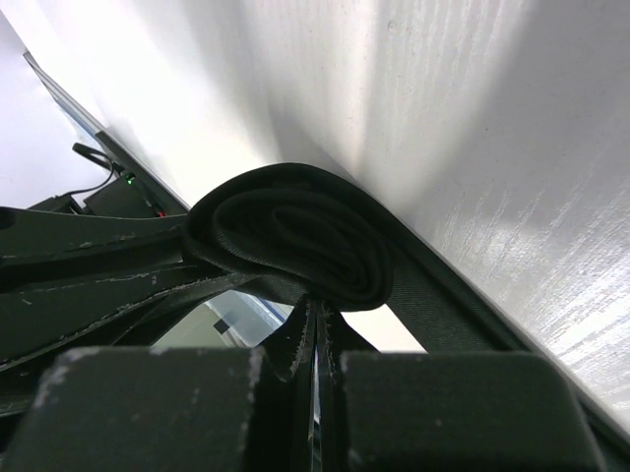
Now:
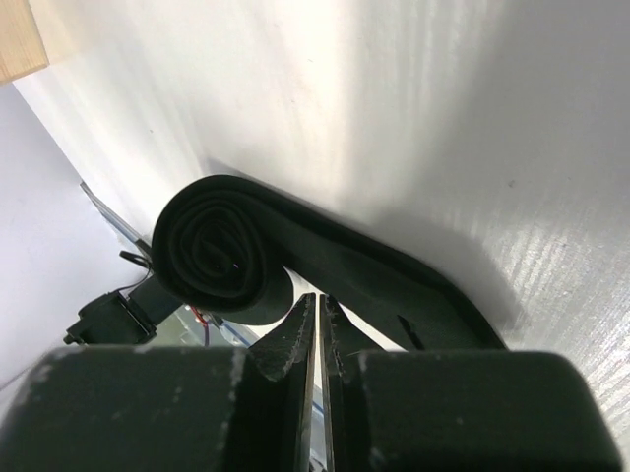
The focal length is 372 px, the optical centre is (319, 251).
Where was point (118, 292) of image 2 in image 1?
[70, 197]
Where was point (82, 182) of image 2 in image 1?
[26, 52]
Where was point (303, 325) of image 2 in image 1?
on the gripper
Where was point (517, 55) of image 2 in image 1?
out of view
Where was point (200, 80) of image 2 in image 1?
out of view
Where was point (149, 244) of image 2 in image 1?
[113, 138]
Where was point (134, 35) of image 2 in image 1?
out of view
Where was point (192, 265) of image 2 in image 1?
moved
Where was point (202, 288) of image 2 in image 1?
moved
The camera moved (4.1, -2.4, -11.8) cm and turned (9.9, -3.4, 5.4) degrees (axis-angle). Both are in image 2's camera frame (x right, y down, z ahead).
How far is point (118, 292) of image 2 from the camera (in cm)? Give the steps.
In image 1: (70, 197)
Lens distortion: too large to triangulate
Depth ~ 51.9 cm
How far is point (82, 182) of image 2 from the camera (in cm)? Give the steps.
In image 1: (26, 52)
Lens distortion: too large to triangulate
Depth ~ 67.3 cm
